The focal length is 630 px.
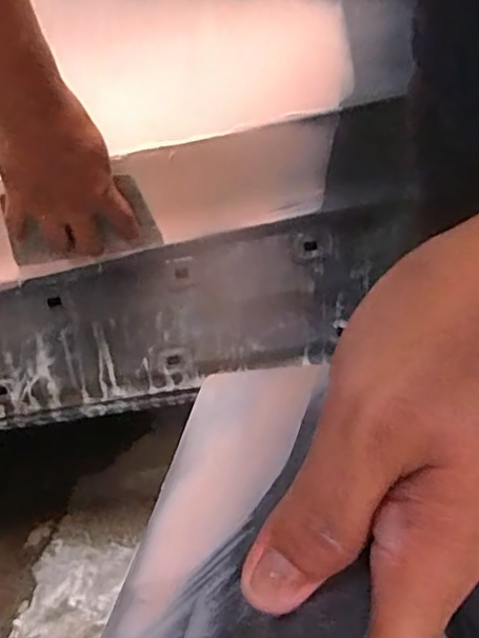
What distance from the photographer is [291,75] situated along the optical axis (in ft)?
1.896

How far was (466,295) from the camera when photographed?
0.148m

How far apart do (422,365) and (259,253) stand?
52.7 cm

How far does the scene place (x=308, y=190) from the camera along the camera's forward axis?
615 millimetres

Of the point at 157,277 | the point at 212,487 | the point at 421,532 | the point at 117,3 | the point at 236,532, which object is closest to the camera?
the point at 421,532

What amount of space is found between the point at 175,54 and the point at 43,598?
0.639 m

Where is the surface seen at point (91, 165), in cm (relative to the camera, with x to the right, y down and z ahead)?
(-11.9, -12.1, 51.8)

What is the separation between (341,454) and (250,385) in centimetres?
9.1

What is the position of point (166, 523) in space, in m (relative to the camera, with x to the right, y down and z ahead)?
(-0.025, 0.071, 0.213)

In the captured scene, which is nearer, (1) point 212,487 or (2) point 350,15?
(1) point 212,487

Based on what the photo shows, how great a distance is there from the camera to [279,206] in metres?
0.619

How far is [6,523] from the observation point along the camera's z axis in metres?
0.939

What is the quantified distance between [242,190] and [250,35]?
0.419 ft

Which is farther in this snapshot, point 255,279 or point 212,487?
point 255,279

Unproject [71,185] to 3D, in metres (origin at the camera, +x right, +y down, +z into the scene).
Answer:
(-0.135, -0.105, 0.517)

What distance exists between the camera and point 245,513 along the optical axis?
19.5 cm

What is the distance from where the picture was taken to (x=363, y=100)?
575mm

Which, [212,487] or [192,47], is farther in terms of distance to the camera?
[192,47]

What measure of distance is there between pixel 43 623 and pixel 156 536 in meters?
0.621

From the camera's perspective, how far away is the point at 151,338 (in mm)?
676

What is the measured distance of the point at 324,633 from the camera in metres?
0.149

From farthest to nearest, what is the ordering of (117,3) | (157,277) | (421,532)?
(157,277) → (117,3) → (421,532)

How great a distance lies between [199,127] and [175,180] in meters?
0.050
